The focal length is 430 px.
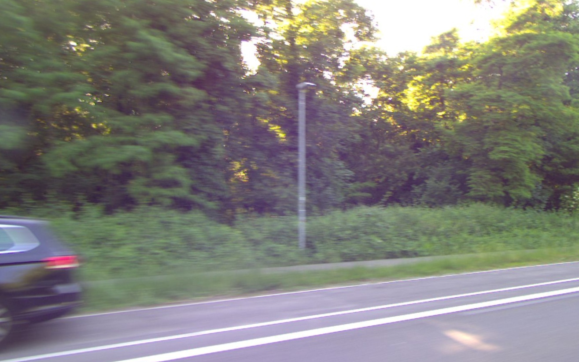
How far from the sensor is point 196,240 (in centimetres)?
1229

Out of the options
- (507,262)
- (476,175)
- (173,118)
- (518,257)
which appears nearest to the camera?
(507,262)

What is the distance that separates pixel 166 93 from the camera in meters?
17.2

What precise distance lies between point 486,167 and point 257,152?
40.3 ft

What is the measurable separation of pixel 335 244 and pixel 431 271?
4272 mm

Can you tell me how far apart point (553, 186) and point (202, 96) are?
23783mm

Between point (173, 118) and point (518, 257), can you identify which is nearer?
point (518, 257)

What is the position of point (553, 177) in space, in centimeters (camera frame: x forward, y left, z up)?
(2832, -1725, 23)

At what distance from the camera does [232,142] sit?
703 inches

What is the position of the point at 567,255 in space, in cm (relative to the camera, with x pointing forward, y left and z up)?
(1363, -881, -228)

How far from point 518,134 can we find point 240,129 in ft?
45.0

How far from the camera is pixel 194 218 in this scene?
13910mm

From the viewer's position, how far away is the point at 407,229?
16.3 m

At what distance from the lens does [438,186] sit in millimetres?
24785

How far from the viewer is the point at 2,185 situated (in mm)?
17297

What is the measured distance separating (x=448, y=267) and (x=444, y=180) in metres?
14.6

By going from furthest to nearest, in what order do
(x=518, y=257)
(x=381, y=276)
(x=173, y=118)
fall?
(x=173, y=118) > (x=518, y=257) > (x=381, y=276)

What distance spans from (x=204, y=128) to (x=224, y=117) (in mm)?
2782

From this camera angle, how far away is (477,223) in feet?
62.1

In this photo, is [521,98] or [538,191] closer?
[521,98]

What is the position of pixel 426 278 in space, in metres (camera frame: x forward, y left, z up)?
(9.35, -2.98, -2.04)

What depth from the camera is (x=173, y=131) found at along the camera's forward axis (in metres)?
13.8

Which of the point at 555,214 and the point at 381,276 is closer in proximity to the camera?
the point at 381,276
